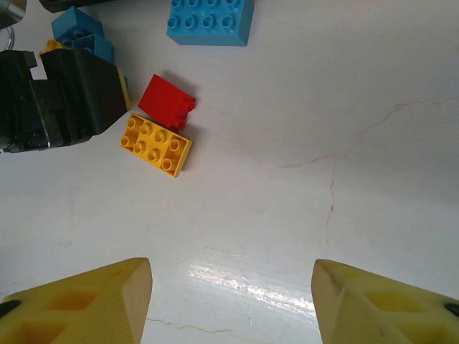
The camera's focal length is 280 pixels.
<question>What is the projected distance from the fingertips to the blue brick @ (198,21) along the approach direction in cm?</question>
<answer>17</answer>
<question>Where does the red lego @ (168,104) sit relative to the end effector, in its frame, along all three axes in cm?</question>
<answer>left: 5; up: 2; forward: 16</answer>
<question>Is the yellow lego @ (161,147) leftward or rightward of the gripper?</question>
<answer>left</answer>
<question>Using the camera on the wrist, should the hand be nudged up or down to point right at the blue brick @ (198,21)?</question>
<answer>up</answer>
<question>From this vantage point, how far off is the yellow lego @ (161,147) in cm?</question>
<answer>22</answer>
